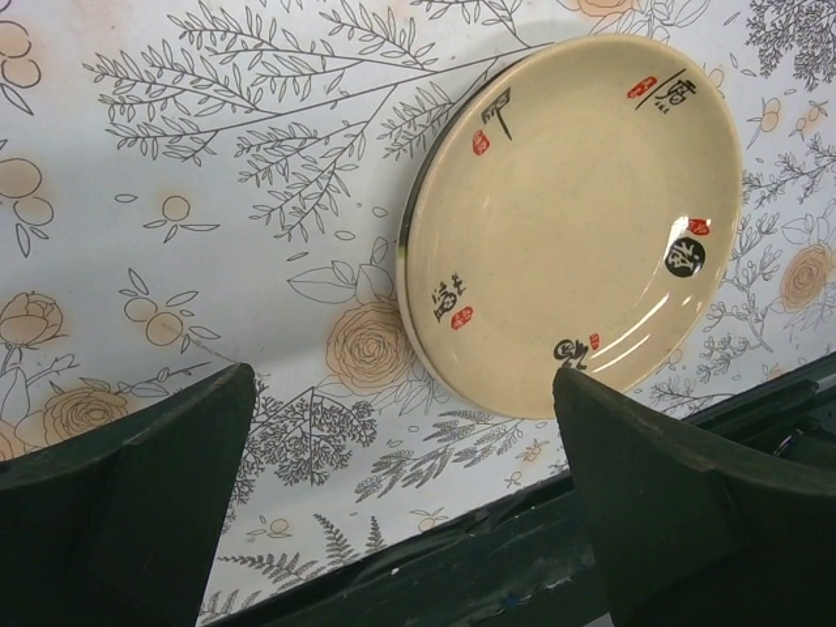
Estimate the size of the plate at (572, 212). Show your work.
Actual size ≈ 14.8 cm
Opposite edges: (460, 396), (682, 55)
Apparent size = √((682 − 460)² + (396 − 55)²) = 407 px
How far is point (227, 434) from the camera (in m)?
0.130
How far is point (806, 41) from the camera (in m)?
0.233
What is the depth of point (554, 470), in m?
0.273
